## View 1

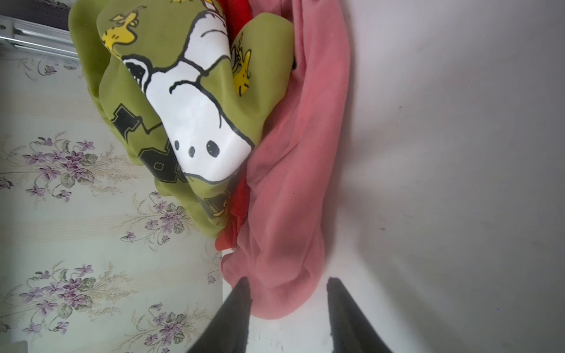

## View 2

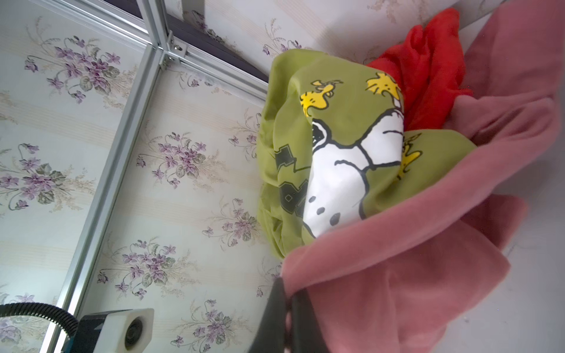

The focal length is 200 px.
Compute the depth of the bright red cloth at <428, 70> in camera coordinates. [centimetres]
21 centimeters, roughly.
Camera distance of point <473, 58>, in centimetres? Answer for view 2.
It's about 21 centimeters away.
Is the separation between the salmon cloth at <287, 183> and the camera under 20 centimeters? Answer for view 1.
yes
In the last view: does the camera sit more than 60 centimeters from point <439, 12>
no
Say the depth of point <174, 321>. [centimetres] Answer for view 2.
Point <174, 321> sits about 45 centimeters away.
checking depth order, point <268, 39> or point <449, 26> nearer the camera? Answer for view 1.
Point <449, 26> is closer.
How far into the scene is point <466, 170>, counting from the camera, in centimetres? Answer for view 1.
Somewhere near 7 centimeters.
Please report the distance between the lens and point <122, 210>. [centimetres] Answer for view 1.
Point <122, 210> sits about 42 centimeters away.
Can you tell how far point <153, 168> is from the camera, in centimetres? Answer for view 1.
Close to 17 centimeters.
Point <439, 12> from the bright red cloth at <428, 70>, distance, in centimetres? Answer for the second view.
Looks like 10 centimeters.
